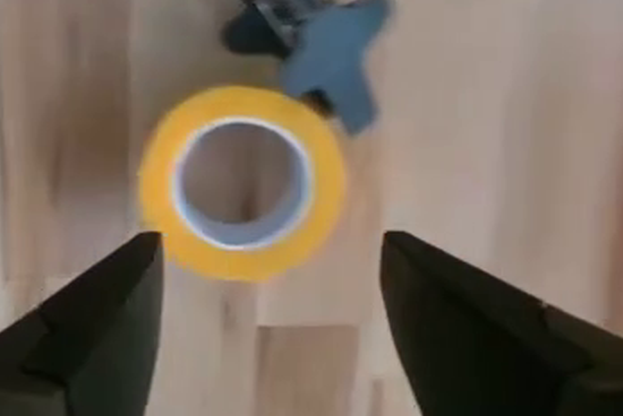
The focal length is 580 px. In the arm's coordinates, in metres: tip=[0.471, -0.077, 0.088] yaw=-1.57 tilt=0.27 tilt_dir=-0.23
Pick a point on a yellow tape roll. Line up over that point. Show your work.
Yellow tape roll: pixel (244, 255)
Where the gripper would land: (243, 183)
Error right in the picture ≈ -0.002 m
Error up in the picture ≈ -0.018 m
Picture right, in the arm's axes = (cos(yaw), sin(yaw)) = (cos(-1.57), sin(-1.57)) = (0.001, -1.000)
Picture up, in the arm's axes = (-sin(yaw), cos(yaw)) = (1.000, 0.001)
Move = error right · picture right + error up · picture up = -0.002 · (0.001, -1.000) + (-0.018) · (1.000, 0.001) = (-0.018, 0.002) m
Goal = tip + move = (0.471, -0.077) + (-0.018, 0.002) = (0.453, -0.075) m
Distance to move = √((-0.018)² + 0.002²) = 0.018 m
Lined up already (within 0.02 m)? 0.018 < 0.02, so yes
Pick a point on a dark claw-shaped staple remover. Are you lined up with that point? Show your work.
Dark claw-shaped staple remover: pixel (321, 51)
Where the gripper would land: (243, 183)
Error right in the picture ≈ 0.017 m
Error up in the picture ≈ 0.042 m
Picture right, in the arm's axes = (cos(yaw), sin(yaw)) = (cos(-1.57), sin(-1.57)) = (0.001, -1.000)
Picture up, in the arm's axes = (-sin(yaw), cos(yaw)) = (1.000, 0.001)
Move = error right · picture right + error up · picture up = 0.017 · (0.001, -1.000) + 0.042 · (1.000, 0.001) = (0.042, -0.017) m
Goal = tip + move = (0.471, -0.077) + (0.042, -0.017) = (0.513, -0.094) m
Distance to move = √(0.042² + (-0.017)²) = 0.045 m
Lined up (within 0.02 m)? 0.045 ≥ 0.02, so no
